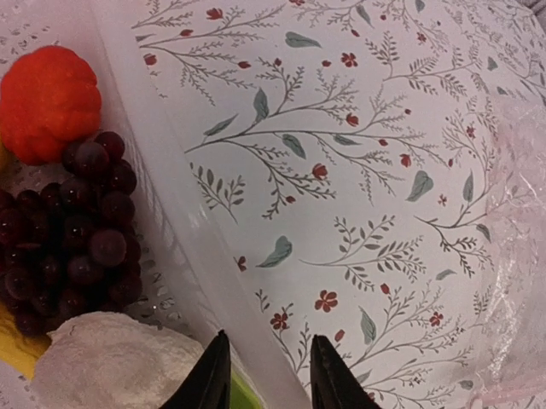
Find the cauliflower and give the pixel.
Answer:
(111, 366)

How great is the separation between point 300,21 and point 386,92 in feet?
0.331

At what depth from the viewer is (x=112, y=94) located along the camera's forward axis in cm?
19.3

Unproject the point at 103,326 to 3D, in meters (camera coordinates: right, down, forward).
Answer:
(-0.081, 0.061, 0.116)

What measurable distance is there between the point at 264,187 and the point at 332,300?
0.308 ft

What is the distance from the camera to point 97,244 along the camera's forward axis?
12.4cm

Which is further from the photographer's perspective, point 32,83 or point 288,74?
point 288,74

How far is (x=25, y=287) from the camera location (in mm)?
108

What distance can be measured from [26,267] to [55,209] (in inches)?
1.39

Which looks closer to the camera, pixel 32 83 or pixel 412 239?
pixel 32 83

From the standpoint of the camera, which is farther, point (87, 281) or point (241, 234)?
point (241, 234)

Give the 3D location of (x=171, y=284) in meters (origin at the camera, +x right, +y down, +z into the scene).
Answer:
(-0.066, 0.055, 0.179)

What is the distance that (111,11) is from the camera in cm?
20.9

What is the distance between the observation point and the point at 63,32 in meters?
0.200

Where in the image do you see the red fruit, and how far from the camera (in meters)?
[48, 102], 0.122 meters

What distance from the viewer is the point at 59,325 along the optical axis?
0.399 feet

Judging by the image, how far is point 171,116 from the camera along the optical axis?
0.201 m

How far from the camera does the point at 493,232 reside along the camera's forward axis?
0.226 m

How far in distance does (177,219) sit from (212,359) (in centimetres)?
12.4
